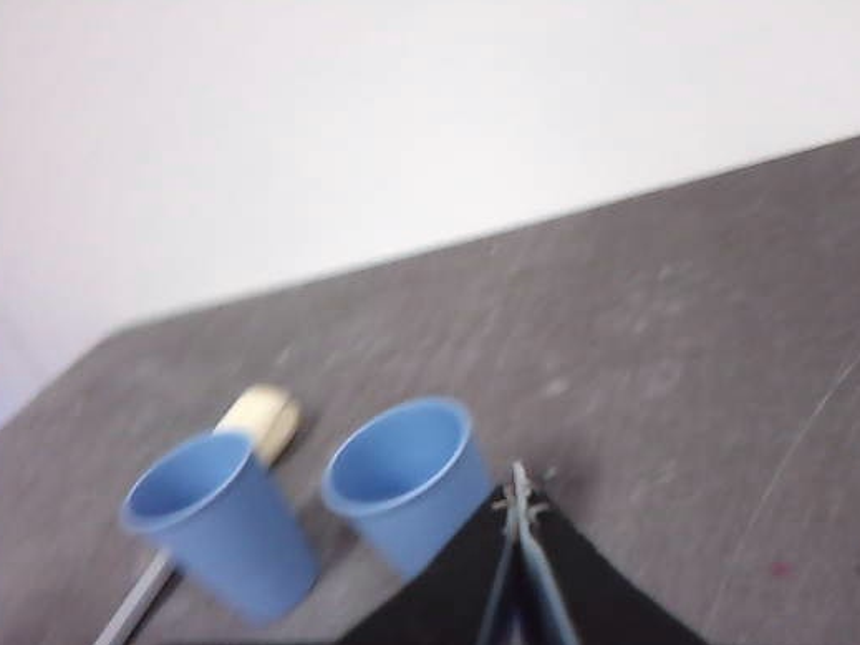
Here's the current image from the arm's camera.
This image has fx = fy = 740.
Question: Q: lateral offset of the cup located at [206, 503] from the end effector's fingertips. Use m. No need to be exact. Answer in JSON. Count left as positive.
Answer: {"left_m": 0.17}

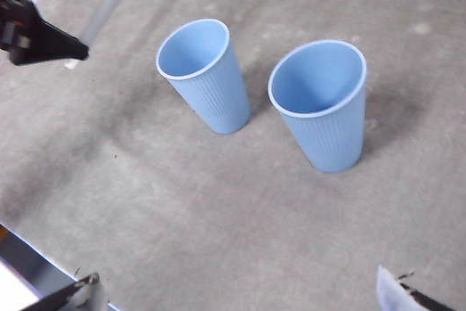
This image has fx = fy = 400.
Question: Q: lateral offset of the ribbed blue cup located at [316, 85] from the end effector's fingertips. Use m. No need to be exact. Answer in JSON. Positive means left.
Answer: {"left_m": -0.07}

